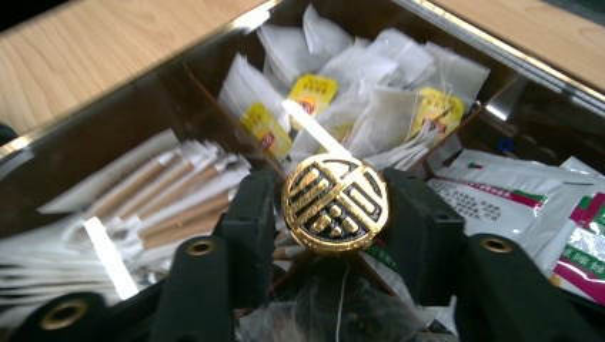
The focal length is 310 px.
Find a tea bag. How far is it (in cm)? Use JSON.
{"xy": [383, 124], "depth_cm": 15.1}
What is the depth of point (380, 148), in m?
0.146
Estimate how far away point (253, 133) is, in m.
0.166
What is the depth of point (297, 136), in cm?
14.5
